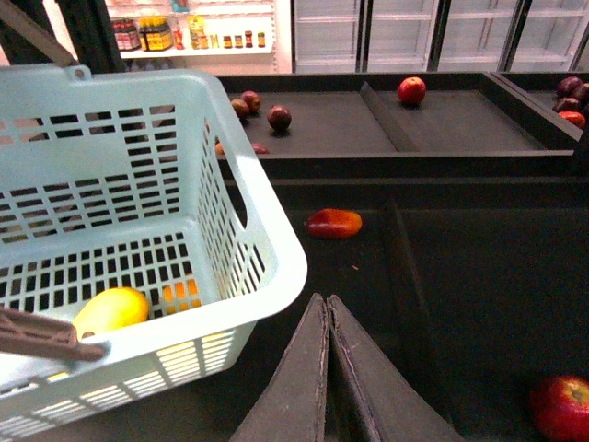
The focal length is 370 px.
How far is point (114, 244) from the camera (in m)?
0.457
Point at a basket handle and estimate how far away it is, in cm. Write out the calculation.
Location: (28, 333)
Opposite edges: (48, 357), (53, 320)
Size in pixels = sqrt((53 - 48)^2 + (357 - 320)^2) = 37 px
Actual size ≈ 1.6 cm
Depth = focal length * actual size / size in pixels = 370 * 1.6 / 37 = 16.0 cm
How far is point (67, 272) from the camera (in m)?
0.430
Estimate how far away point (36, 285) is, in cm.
41.5
